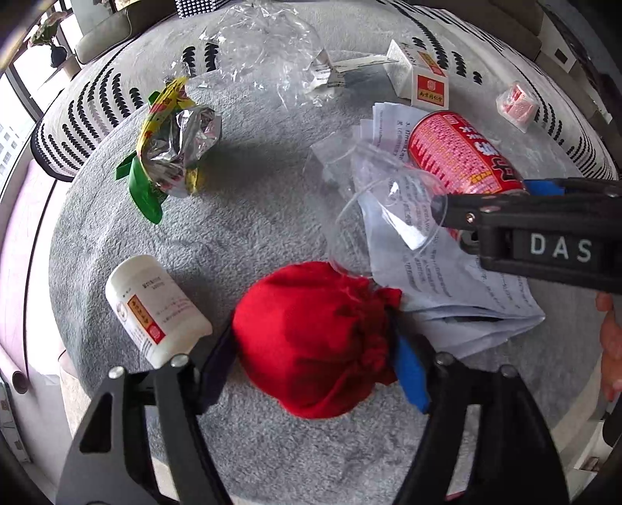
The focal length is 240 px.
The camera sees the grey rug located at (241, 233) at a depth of 0.159 m.
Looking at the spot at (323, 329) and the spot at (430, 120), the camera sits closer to the spot at (323, 329).
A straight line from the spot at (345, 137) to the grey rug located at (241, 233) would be 0.123 m long.
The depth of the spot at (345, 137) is 0.192 m.
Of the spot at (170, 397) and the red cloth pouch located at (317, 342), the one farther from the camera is the red cloth pouch located at (317, 342).
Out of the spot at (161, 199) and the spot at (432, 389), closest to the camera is the spot at (432, 389).
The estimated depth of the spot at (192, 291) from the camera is 0.143 m.
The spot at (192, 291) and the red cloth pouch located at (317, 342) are 0.104 m apart.
